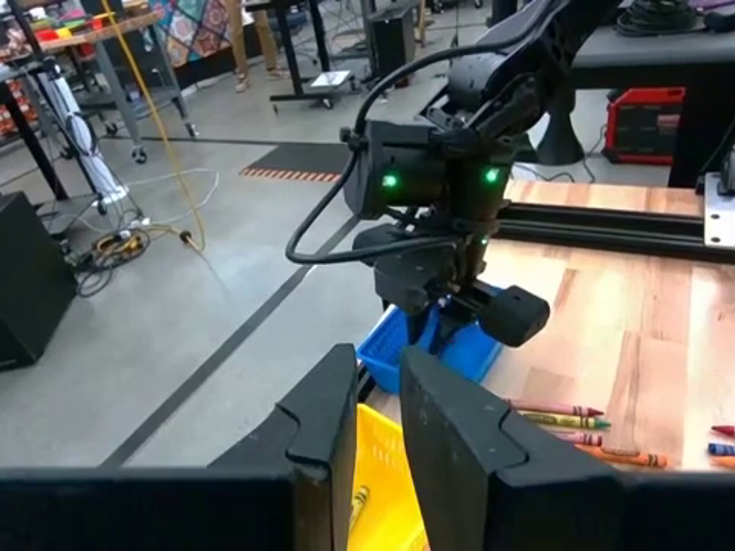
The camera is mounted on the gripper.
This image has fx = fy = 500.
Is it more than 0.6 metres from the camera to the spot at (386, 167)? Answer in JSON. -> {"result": false}
